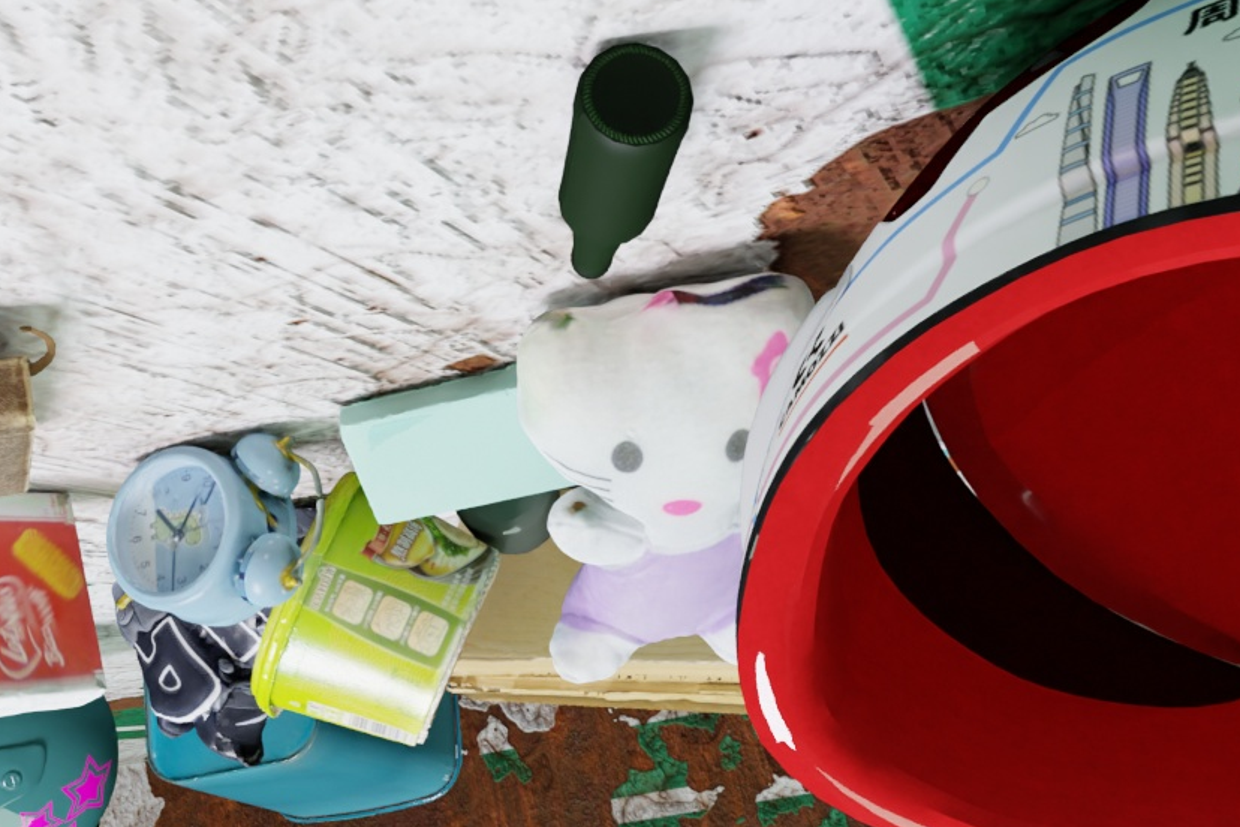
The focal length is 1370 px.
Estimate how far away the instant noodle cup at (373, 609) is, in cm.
75.7
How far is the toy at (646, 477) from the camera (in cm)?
61.0
